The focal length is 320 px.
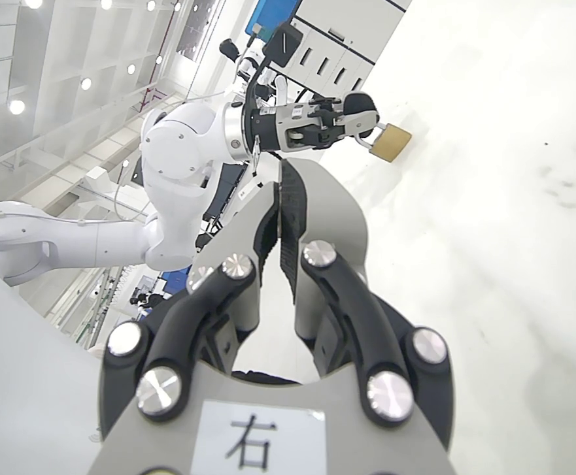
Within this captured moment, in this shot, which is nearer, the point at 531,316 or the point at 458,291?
the point at 531,316

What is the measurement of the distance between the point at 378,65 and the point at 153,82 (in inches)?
232.75

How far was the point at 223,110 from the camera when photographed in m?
0.36

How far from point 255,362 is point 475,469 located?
0.48m

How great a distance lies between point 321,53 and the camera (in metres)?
1.74

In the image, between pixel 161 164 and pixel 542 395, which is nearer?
pixel 542 395

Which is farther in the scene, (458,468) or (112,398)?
(458,468)

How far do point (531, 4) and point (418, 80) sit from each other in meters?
0.16

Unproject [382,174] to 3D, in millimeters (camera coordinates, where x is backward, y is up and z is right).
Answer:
(-412, 82, 123)

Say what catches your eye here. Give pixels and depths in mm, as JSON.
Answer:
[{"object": "brass padlock", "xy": [392, 141], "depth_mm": 379}]

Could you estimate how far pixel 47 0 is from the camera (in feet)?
8.93

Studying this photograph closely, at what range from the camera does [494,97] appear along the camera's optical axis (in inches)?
10.39

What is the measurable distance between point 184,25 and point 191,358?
637.1cm

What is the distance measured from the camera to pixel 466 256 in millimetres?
245

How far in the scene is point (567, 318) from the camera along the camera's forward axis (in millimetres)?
171

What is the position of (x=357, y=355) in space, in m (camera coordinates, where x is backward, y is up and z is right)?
(-0.072, -0.024, 0.015)

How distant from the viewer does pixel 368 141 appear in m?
0.41

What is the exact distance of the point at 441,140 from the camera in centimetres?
31.5
